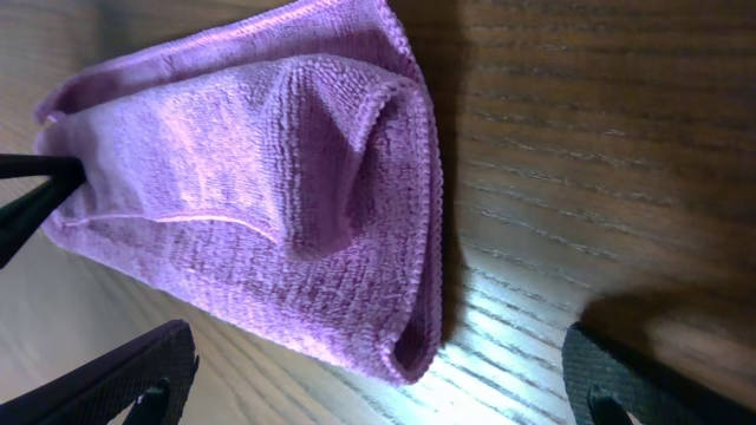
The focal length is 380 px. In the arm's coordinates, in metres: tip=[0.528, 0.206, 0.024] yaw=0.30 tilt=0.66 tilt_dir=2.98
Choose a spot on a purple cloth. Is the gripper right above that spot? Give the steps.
Purple cloth: at (184, 142)
Spot straight below the gripper: (407, 326)
Offset right in the picture ≈ -0.102 m
Offset up in the picture ≈ 0.053 m
Picture right, in the arm's axes = (cos(yaw), sin(yaw)) = (cos(0.30), sin(0.30)) = (0.955, 0.296)
Picture up, in the arm's axes = (-sin(yaw), cos(yaw)) = (-0.296, 0.955)
Move = offset right * picture right + offset up * picture up = -0.102 * (0.955, 0.296) + 0.053 * (-0.296, 0.955) = (-0.113, 0.020) m
Target = tip + move = (0.528, 0.206) + (-0.113, 0.020) = (0.415, 0.226) m
Distance to move = sqrt((-0.113)^2 + 0.020^2) = 0.115 m
Lined up (within 0.02 m)? 0.115 >= 0.02, so no
